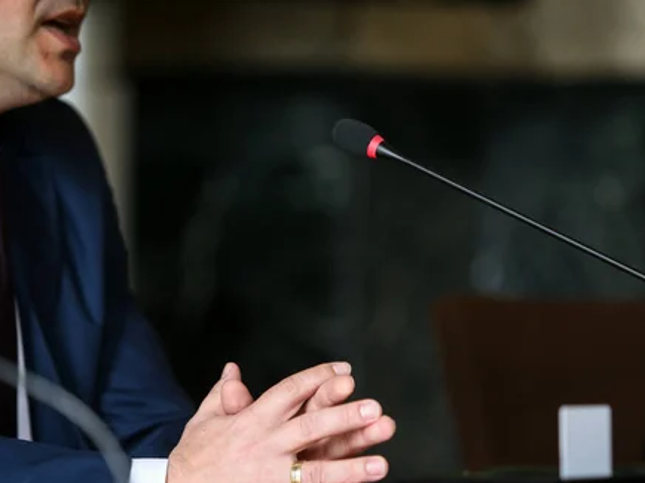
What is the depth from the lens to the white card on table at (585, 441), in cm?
354.9
